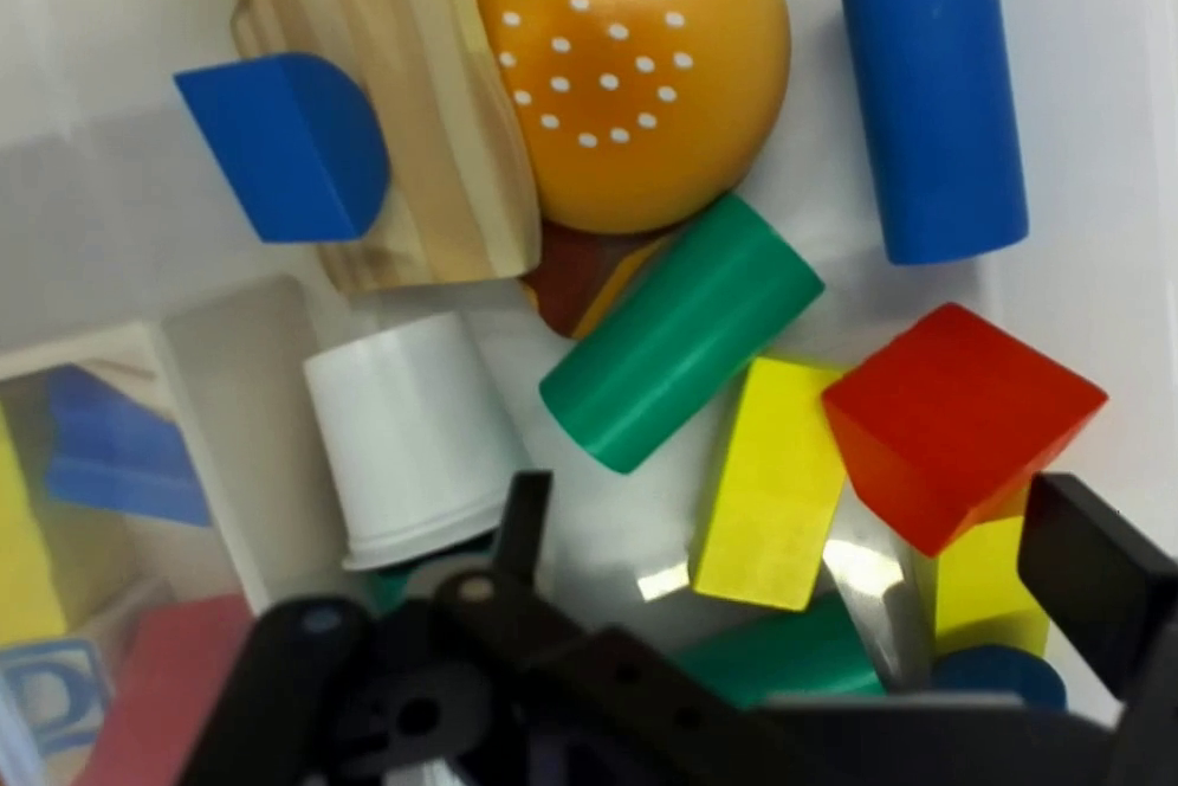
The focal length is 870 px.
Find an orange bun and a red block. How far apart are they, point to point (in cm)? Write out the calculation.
Orange bun: at (643, 58), depth ≈ 16.2 cm
Red block: at (959, 411), depth ≈ 18.0 cm
Difference in the image plane ≈ 9.3 cm
Depth difference = 18.0 − 16.2 = 1.8 cm
Distance = √(difference in the image plane² + depth difference²) = √(9.3² + 1.8²) = 9.5 cm
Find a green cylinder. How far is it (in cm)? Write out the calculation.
Position in the image: (733, 283)
Opposite edges: (572, 438), (779, 236)
Apparent size = √((779 − 572)² + (438 − 236)²) = 289 px
Actual size ≈ 5.9 cm
Depth = focal length × actual size / apparent size = 870 × 5.9 / 289 = 17.8 cm
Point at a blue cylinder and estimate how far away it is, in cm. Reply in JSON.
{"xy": [923, 20], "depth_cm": 16.6}
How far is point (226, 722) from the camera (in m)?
0.090
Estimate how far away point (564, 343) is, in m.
0.218
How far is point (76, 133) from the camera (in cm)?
20.9
